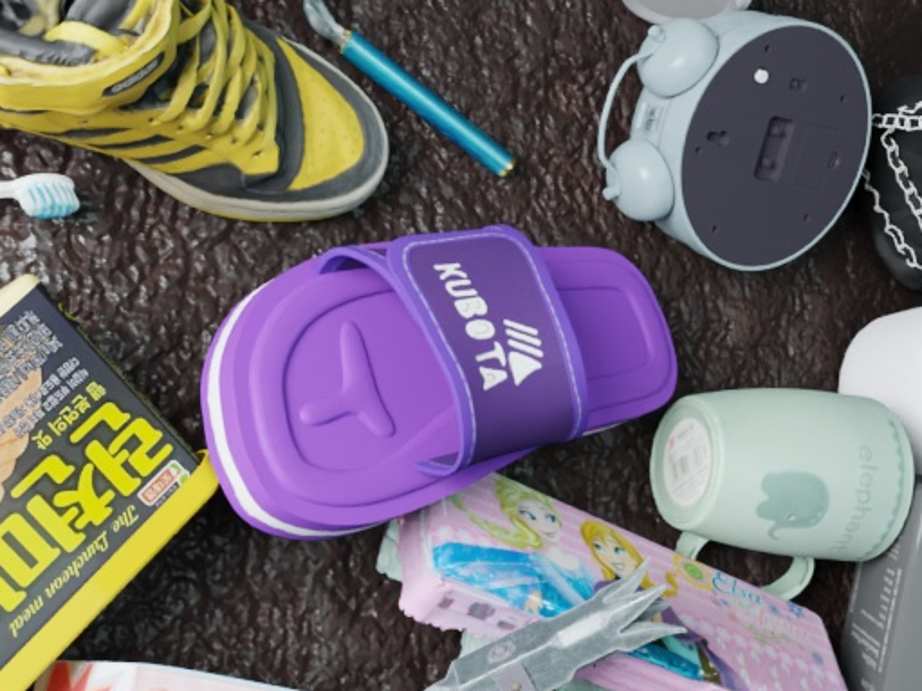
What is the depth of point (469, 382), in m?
0.63
